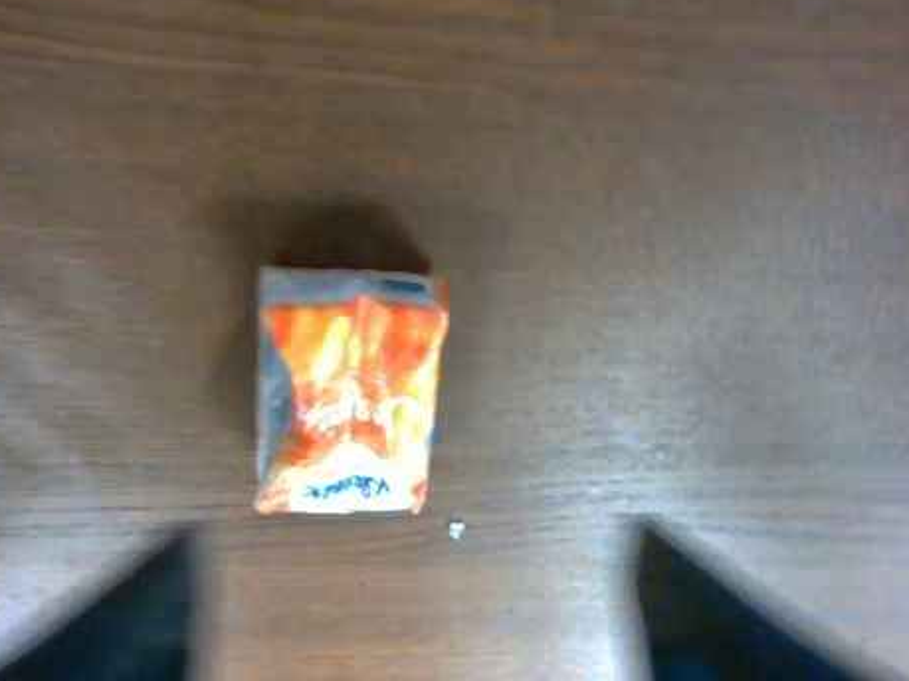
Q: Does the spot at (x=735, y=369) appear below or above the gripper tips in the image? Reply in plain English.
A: In the image, the spot at (x=735, y=369) is above the gripper tips.
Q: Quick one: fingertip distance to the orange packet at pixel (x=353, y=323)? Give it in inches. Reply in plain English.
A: 3.2 inches in a straight line.
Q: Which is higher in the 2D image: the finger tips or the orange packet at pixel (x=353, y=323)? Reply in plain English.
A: The orange packet at pixel (x=353, y=323) is higher in the 2D image.
